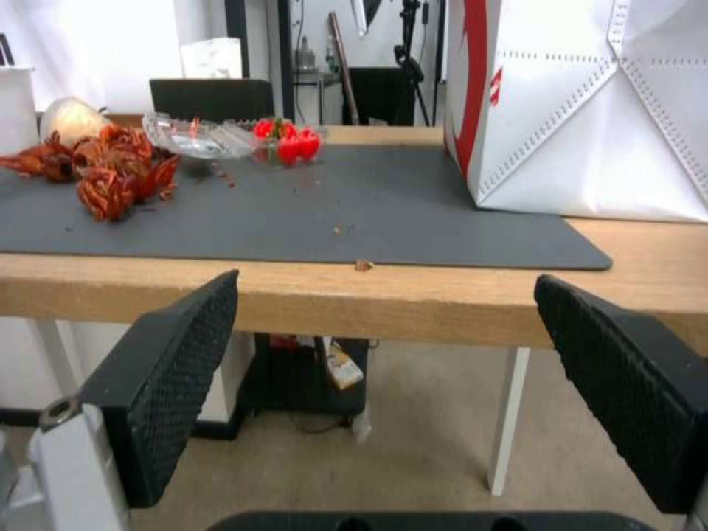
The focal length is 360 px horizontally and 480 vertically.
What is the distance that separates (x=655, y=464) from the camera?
7.4 centimetres

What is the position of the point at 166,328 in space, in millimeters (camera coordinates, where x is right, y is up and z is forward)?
(-45, -11, 86)

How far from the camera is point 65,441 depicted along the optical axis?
0.06 m

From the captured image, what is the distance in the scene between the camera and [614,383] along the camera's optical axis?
0.278ft

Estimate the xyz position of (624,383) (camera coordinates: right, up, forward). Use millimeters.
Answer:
(62, -20, 81)

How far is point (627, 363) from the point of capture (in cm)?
8.0

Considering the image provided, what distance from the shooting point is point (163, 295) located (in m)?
0.22

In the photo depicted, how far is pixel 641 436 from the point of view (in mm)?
77

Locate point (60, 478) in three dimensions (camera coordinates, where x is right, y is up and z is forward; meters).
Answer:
(-0.047, -0.025, 0.057)

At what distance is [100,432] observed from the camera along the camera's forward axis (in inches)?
2.53

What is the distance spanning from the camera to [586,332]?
0.311ft

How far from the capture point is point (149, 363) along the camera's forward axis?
7.5 cm
